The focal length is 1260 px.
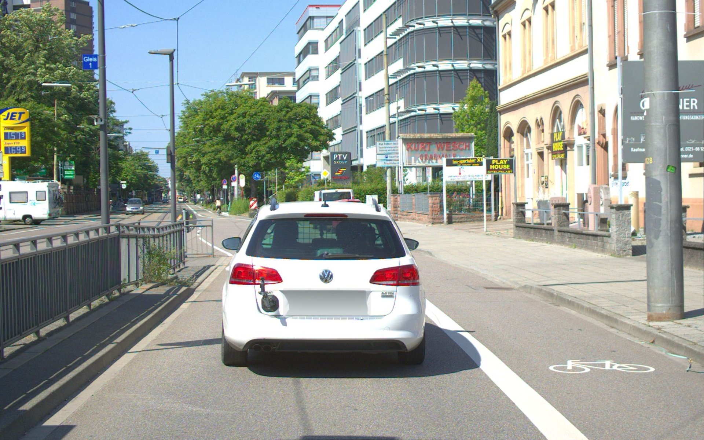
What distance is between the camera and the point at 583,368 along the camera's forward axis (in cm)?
1072

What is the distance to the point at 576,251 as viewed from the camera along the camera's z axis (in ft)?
91.9

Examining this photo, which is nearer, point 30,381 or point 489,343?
point 30,381

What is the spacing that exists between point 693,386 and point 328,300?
293 centimetres

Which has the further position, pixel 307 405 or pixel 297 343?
pixel 297 343

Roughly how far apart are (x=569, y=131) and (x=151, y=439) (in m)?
37.9

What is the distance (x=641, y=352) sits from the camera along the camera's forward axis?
1172 centimetres

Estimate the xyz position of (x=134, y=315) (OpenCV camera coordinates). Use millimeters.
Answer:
(-2405, 1109, 14021)

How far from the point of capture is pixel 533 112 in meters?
50.1

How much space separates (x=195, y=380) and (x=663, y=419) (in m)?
3.75

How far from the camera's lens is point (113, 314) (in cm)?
1369

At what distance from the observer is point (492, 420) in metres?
8.27

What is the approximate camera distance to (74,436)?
7.75m

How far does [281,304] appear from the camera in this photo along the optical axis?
961 centimetres

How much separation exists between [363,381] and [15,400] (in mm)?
2970

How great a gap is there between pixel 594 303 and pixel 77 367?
321 inches

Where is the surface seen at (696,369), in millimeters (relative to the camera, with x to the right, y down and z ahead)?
(2979, 1315, 10804)

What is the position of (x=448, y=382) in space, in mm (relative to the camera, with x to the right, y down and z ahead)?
(778, 1314, 9934)

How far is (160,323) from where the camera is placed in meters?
14.1

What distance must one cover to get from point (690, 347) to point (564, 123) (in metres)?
34.2

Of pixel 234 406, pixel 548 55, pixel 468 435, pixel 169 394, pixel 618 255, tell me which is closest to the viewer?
pixel 468 435

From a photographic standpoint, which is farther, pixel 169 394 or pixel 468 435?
pixel 169 394

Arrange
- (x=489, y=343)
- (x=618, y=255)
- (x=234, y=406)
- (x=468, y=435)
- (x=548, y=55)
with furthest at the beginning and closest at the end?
1. (x=548, y=55)
2. (x=618, y=255)
3. (x=489, y=343)
4. (x=234, y=406)
5. (x=468, y=435)
